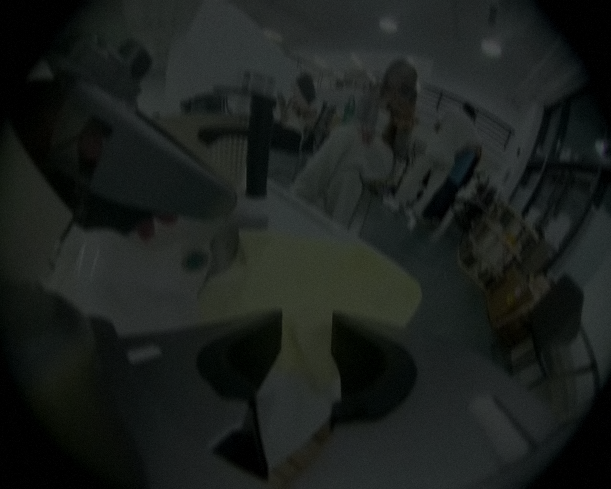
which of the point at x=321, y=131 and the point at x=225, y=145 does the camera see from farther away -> The point at x=321, y=131.
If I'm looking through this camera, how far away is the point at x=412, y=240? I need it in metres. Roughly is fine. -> Approximately 1.31 m.
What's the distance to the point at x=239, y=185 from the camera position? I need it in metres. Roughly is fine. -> Approximately 0.29 m.
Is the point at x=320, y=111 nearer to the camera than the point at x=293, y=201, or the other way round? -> The point at x=293, y=201.
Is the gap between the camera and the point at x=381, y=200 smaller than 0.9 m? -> Nope.
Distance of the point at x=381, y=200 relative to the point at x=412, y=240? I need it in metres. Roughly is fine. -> Approximately 0.86 m.
